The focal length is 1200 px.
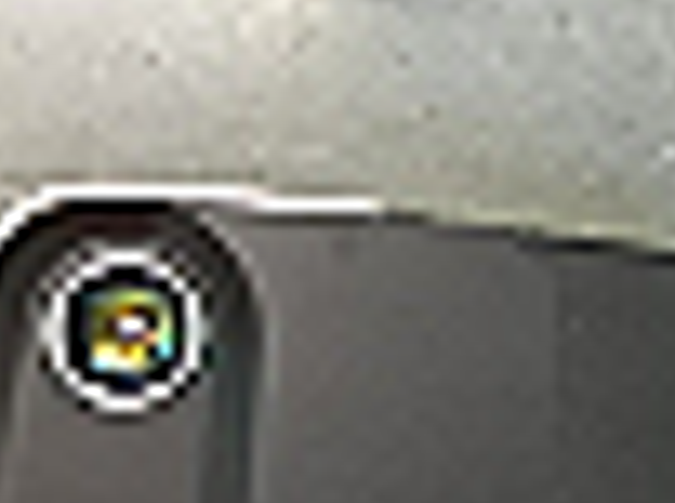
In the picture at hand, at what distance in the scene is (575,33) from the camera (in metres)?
0.840

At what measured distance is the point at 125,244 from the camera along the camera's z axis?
0.447m

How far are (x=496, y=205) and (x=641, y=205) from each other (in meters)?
0.118

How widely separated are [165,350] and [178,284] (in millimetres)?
25

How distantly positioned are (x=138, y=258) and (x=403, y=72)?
0.392m

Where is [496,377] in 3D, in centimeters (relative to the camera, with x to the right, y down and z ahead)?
(6.5, 5.1, 48.4)

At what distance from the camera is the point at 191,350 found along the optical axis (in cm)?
44.7

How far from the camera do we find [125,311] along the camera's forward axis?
0.436 meters

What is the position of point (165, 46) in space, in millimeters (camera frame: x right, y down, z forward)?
(-103, -126, 759)

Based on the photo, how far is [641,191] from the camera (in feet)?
2.774

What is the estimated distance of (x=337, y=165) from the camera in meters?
0.780

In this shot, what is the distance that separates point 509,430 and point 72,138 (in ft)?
1.215

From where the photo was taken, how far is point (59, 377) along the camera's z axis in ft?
1.428

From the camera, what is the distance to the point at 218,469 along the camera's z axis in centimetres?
44.8

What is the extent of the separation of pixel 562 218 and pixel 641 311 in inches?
10.31

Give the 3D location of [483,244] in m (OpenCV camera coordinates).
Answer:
(0.061, -0.003, 0.494)

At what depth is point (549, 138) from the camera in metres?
0.827
